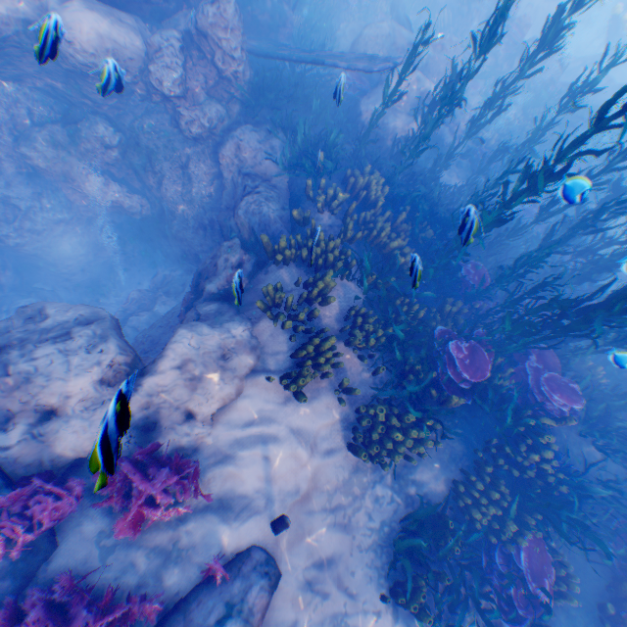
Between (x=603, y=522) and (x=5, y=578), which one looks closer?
(x=5, y=578)

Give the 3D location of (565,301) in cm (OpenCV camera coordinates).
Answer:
(474, -23, 589)

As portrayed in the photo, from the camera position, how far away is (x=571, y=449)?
7.64 metres

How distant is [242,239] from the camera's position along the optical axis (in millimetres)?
8523

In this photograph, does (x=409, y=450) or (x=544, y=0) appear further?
(x=544, y=0)

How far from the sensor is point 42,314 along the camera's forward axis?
20.7ft

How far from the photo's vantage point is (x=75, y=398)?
515 centimetres

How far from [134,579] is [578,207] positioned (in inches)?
593

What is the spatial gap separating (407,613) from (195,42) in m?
14.8

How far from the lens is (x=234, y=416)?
230 inches

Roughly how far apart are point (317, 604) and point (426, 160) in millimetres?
14162

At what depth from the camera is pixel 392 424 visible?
21.8 ft

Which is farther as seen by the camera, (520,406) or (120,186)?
(120,186)

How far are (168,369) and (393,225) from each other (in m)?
6.81

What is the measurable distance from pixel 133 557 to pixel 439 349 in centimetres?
689

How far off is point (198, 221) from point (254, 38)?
7.20 metres

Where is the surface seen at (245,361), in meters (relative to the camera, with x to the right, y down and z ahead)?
(-1.32, 0.92, 6.10)

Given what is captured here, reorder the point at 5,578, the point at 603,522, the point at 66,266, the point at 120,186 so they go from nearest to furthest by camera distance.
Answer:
the point at 5,578 < the point at 603,522 < the point at 120,186 < the point at 66,266

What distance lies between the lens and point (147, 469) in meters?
4.98

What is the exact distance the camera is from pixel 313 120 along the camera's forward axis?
10.9m

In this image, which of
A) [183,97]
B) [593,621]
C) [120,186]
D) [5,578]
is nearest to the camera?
[5,578]

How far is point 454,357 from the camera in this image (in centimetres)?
688

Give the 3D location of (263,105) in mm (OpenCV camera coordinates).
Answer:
(-1613, -6656, 10023)
